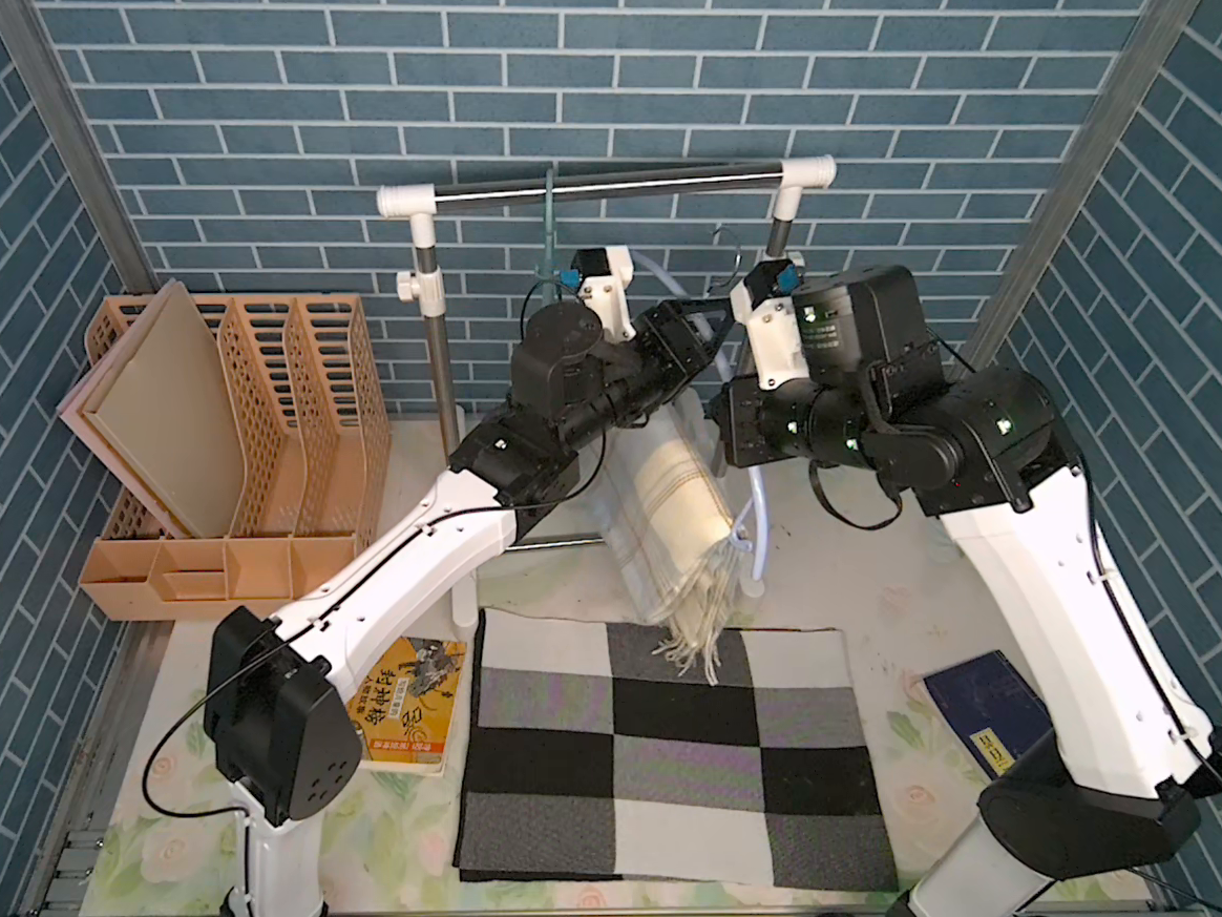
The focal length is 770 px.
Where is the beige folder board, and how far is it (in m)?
(161, 398), 0.949 m
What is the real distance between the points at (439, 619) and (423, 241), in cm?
47.4
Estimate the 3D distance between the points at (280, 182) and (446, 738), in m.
0.707
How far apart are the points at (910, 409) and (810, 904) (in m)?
0.588
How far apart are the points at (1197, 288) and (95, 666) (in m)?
1.314
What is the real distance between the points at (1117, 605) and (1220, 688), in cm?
51.4
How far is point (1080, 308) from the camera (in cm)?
96.4
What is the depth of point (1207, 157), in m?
0.781
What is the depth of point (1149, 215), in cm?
85.7
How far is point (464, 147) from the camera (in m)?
0.930
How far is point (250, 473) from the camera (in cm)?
105.3
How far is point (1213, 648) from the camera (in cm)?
76.7
